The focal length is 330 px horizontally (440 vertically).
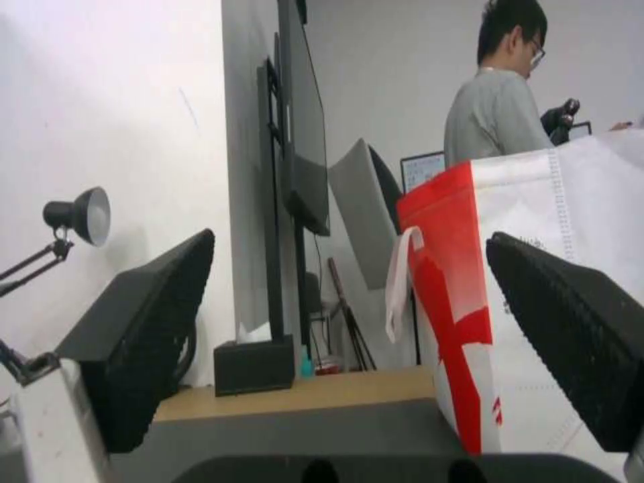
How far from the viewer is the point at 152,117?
41.03 inches

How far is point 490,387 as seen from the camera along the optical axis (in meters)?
0.30

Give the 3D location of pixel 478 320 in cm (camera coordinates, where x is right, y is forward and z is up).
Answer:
(14.3, 30.6, -5.5)

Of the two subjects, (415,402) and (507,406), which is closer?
(507,406)

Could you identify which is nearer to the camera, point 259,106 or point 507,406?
point 507,406

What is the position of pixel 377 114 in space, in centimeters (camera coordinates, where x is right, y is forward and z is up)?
(46.9, 307.7, 93.4)

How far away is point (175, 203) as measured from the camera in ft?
3.33

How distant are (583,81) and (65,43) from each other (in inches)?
141.54

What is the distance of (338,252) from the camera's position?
3014mm

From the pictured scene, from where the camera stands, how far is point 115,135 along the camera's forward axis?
1.05 metres

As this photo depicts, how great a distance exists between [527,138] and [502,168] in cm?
85.4

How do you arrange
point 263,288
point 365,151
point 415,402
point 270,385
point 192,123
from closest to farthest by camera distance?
point 415,402 < point 270,385 < point 192,123 < point 263,288 < point 365,151

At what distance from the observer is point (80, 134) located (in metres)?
1.06

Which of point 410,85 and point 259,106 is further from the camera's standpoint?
point 410,85

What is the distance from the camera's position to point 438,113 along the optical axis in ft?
9.73

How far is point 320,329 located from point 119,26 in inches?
61.56

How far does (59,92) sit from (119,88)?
8.90 inches

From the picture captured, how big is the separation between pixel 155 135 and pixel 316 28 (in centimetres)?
263.6

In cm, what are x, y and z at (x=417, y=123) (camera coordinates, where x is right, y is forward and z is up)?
(83.3, 299.8, 84.5)

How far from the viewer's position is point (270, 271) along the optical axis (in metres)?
1.11

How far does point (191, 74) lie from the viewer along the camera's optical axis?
1.04 m

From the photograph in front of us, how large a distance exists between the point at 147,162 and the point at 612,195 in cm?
114.3

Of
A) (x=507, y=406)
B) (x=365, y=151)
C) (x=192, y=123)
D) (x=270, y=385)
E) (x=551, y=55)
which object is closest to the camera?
(x=507, y=406)
